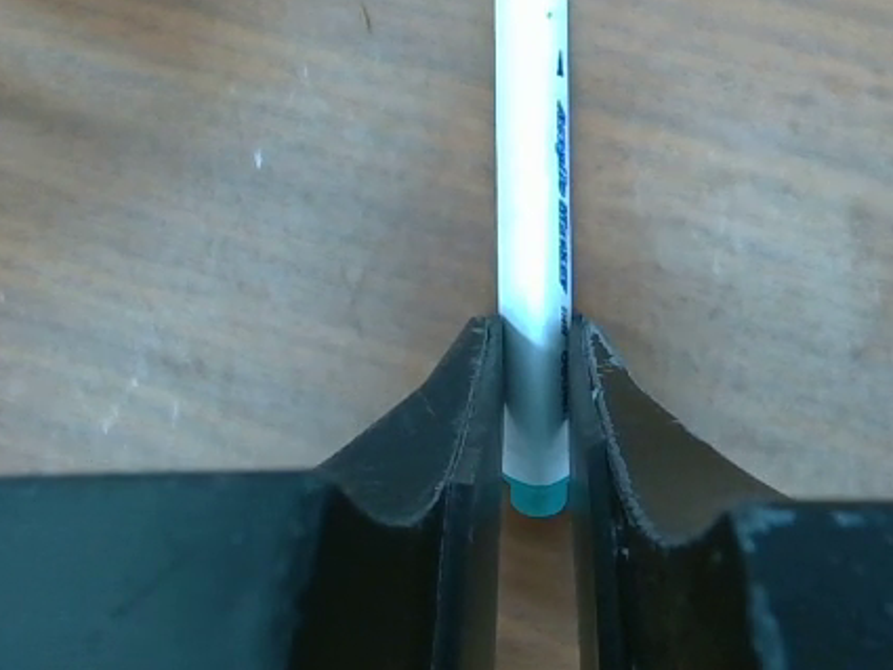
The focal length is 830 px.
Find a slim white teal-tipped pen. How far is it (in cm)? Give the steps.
Position in the image: (534, 267)
Edges: (496, 196), (568, 195)
Span in pixels = √((568 - 496)² + (196 - 195)²) = 72 px
Physical span ≈ 1.2 cm
Distance = focal length · physical span / span in pixels = 830 · 1.2 / 72 = 13.8 cm
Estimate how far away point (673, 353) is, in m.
0.153
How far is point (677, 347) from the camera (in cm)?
15.3
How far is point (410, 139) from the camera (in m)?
0.151
